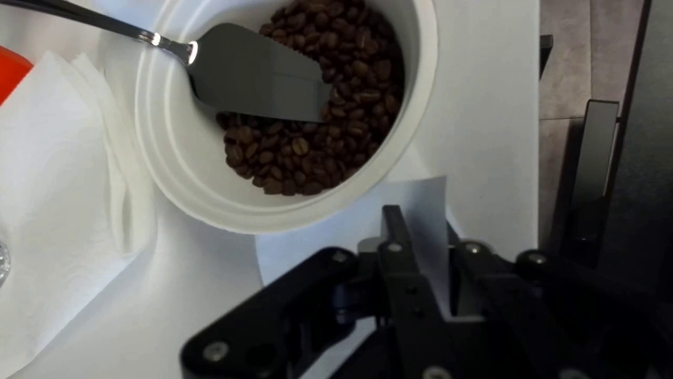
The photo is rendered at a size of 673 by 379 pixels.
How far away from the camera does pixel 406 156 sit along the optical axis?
20.4 centimetres

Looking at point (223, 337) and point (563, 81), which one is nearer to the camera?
point (223, 337)

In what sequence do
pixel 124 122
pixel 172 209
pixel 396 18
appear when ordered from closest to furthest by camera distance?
pixel 396 18 < pixel 172 209 < pixel 124 122

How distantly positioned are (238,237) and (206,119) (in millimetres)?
75

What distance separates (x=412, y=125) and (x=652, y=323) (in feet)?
0.33

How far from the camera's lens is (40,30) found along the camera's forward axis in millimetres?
324

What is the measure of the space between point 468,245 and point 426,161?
0.261 ft

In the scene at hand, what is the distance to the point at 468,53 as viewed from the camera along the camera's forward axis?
0.20m

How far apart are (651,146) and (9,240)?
0.45 m

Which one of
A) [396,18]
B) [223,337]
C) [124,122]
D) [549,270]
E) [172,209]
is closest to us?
[223,337]

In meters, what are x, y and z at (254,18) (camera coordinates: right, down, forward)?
(-0.050, -0.102, 0.227)

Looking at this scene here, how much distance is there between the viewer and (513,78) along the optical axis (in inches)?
7.58

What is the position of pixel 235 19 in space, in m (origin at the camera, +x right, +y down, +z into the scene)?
(-0.060, -0.100, 0.224)

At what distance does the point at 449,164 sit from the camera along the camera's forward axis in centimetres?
19.7

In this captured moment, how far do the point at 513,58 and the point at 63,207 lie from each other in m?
0.30

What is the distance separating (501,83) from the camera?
0.19m

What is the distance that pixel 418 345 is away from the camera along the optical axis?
76mm

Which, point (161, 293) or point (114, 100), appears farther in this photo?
point (114, 100)

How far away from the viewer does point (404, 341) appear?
0.253 feet

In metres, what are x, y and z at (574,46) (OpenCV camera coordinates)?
(0.561, -0.346, 0.924)

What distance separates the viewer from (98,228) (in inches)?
9.22

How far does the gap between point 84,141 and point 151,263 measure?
101 millimetres

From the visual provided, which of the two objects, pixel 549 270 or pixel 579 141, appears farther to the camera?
pixel 579 141
